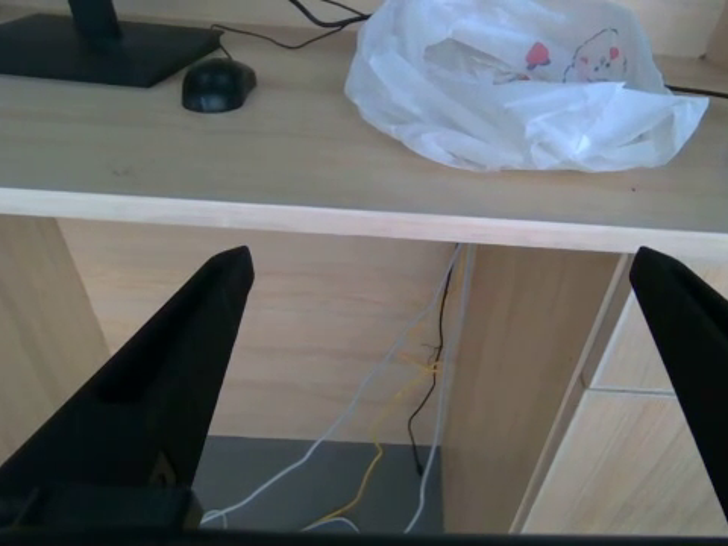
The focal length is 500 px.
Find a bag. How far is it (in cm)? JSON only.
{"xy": [508, 88], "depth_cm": 26.9}
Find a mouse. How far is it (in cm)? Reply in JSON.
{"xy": [219, 81], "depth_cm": 39.0}
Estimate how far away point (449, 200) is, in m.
0.301
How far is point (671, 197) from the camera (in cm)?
33.1
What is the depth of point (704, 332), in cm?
10.1
